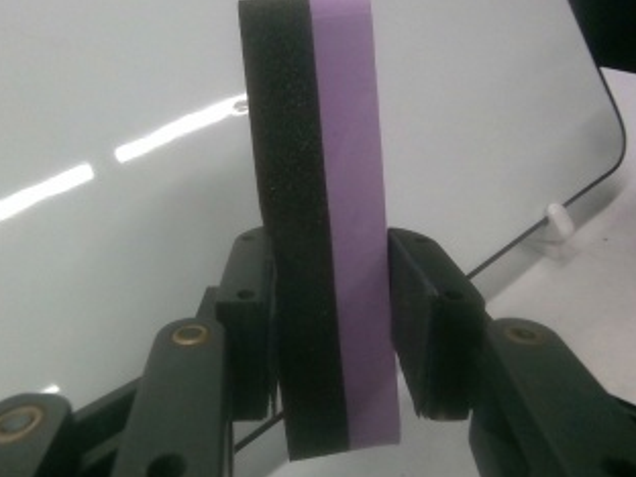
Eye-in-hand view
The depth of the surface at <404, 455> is 0.198 m.
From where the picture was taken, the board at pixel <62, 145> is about 0.157 m away.
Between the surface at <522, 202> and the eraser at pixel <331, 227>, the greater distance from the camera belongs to the surface at <522, 202>.
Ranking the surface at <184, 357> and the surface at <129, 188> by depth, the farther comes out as the surface at <129, 188>.
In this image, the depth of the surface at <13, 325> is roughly 0.145 m.
